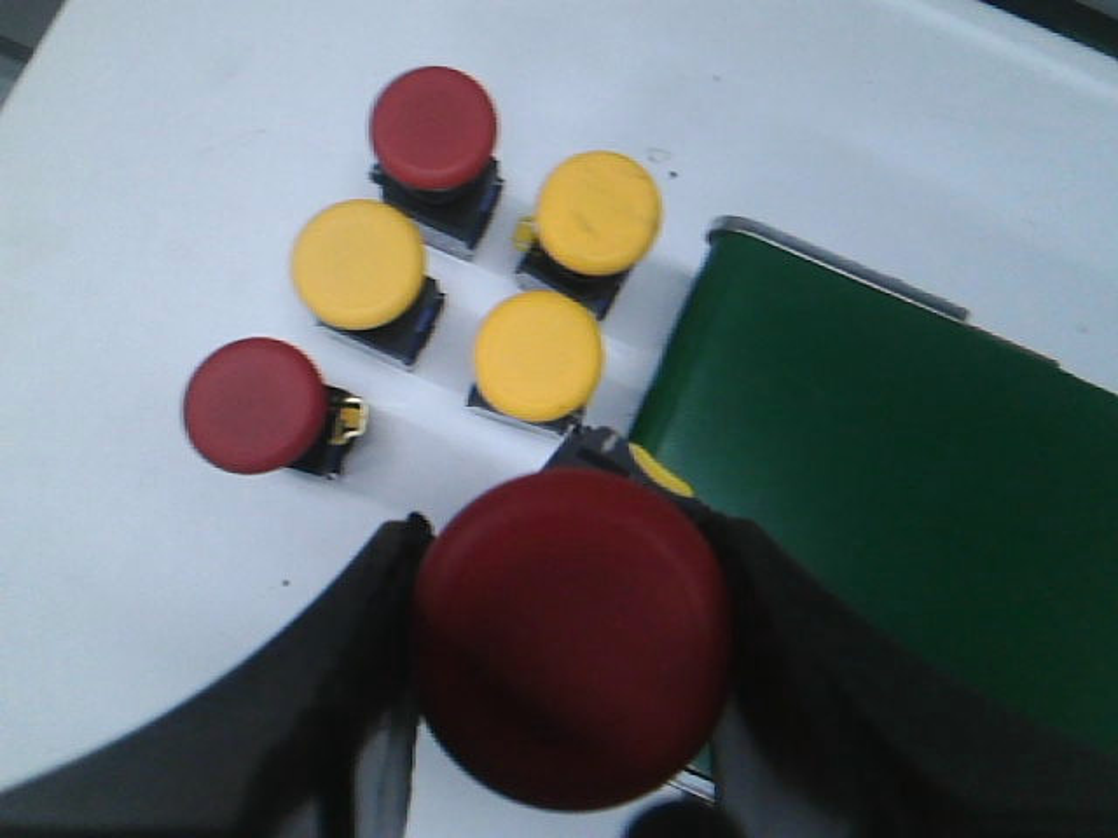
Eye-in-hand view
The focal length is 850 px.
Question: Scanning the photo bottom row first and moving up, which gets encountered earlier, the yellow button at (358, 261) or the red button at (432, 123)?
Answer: the yellow button

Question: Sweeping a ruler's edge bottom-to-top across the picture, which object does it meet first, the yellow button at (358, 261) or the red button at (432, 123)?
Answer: the yellow button

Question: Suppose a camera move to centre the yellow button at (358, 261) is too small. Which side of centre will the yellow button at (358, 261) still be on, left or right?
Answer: left

